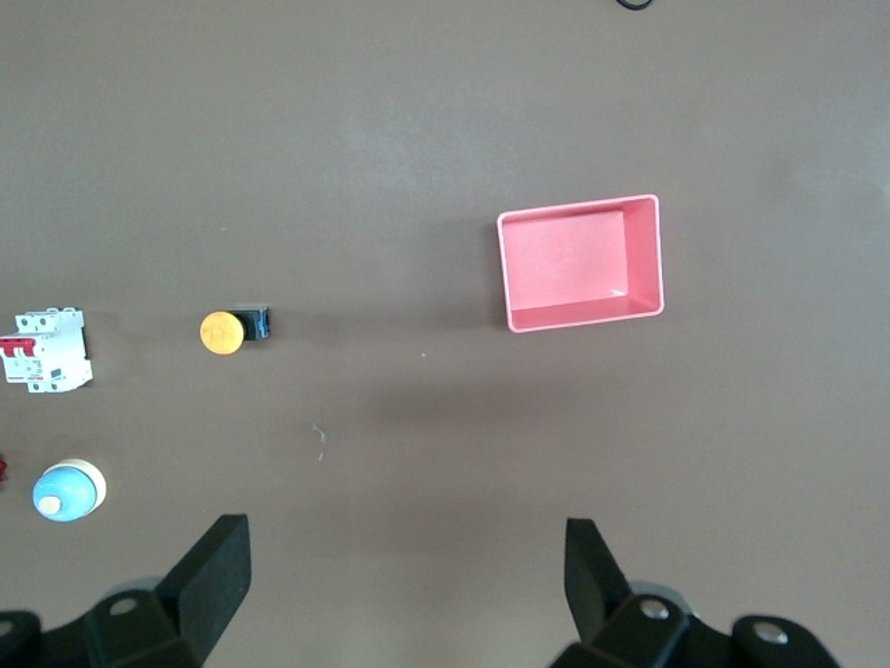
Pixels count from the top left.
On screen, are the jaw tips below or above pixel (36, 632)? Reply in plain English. The jaw tips appear above pixel (36, 632) in the 2D image.
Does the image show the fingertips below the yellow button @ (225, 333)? Yep.
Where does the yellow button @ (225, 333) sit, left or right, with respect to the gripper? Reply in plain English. It's left for the yellow button @ (225, 333).
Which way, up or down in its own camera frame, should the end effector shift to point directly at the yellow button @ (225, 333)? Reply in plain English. Nudge it up.
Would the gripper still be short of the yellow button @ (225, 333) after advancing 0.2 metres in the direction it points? Yep
